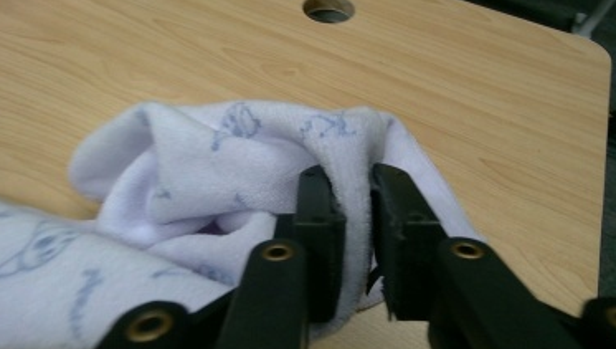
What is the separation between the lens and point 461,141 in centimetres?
25.2

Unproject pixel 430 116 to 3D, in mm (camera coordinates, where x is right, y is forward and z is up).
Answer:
(92, 264, 43)

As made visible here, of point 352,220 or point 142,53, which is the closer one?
point 352,220

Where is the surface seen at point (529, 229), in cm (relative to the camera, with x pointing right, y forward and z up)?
(13.7, 21.6, -3.4)

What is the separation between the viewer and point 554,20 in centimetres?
145.3

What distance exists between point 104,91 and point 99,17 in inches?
3.83

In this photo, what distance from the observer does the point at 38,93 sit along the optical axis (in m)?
0.267

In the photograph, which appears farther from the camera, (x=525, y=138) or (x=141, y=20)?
(x=141, y=20)

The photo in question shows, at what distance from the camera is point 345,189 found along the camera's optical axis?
0.304 feet

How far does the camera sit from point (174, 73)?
282 mm

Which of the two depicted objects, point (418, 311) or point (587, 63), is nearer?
point (418, 311)

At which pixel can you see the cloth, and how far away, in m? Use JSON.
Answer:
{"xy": [220, 169], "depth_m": 0.130}

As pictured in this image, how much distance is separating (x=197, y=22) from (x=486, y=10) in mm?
275

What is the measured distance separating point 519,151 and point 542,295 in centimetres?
10.1

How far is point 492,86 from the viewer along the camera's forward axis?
283 mm

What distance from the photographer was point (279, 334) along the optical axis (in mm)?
51

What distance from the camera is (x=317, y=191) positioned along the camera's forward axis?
0.089 m

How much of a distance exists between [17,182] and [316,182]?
0.733 ft
